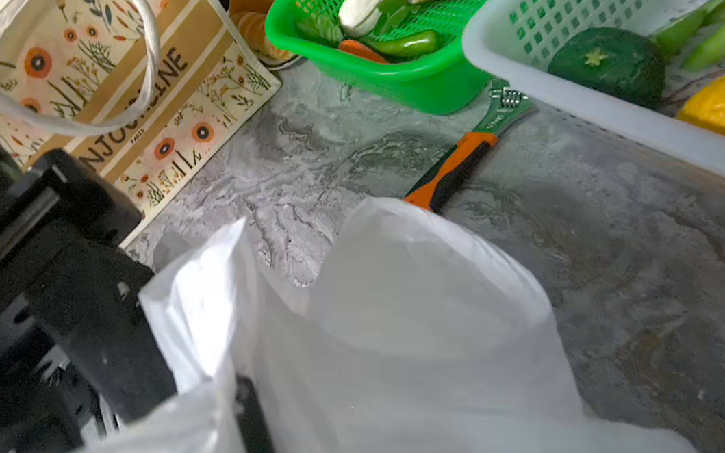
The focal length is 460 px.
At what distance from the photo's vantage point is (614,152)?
39.5 centimetres

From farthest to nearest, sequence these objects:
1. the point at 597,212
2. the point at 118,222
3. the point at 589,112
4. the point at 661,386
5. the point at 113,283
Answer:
the point at 597,212
the point at 661,386
the point at 589,112
the point at 118,222
the point at 113,283

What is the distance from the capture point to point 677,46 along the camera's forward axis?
1.232 feet

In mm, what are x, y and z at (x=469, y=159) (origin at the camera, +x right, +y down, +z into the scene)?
(84, -56, 423)

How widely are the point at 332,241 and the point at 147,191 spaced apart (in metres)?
0.263

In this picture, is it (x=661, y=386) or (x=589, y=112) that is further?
(x=661, y=386)

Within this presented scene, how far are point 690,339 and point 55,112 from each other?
52.2 centimetres

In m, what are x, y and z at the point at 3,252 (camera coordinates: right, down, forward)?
(-0.106, 0.009, 0.117)

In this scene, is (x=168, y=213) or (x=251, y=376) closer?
(x=251, y=376)

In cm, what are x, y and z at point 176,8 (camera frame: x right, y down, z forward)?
(-20.7, -23.3, 46.6)

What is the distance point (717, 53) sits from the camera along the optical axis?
368 millimetres

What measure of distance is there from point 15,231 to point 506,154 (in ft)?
1.244

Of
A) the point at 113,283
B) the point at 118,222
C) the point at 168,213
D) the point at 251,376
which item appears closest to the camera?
the point at 251,376

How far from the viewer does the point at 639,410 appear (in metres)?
0.323

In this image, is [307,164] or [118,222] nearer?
[118,222]

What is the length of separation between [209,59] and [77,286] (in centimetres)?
46.2

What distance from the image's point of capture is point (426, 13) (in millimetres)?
539

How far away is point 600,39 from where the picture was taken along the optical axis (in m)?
0.362

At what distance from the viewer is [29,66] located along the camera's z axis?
1.209 feet

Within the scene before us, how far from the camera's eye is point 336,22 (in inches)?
21.67

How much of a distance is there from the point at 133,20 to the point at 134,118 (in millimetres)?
105

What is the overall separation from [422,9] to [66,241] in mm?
509

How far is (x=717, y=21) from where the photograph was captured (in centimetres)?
36.7
